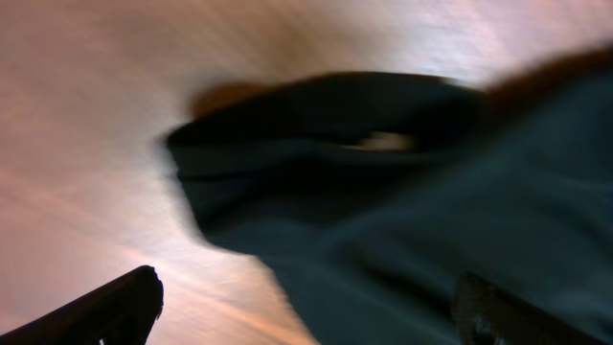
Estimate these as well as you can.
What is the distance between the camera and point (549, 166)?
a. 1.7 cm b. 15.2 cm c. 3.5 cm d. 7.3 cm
b. 15.2 cm
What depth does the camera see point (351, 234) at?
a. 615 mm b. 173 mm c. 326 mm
b. 173 mm
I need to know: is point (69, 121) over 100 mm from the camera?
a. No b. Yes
b. Yes
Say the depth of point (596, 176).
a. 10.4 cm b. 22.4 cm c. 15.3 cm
c. 15.3 cm
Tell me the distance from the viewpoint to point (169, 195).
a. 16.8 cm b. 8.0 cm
a. 16.8 cm
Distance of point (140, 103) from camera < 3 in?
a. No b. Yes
a. No
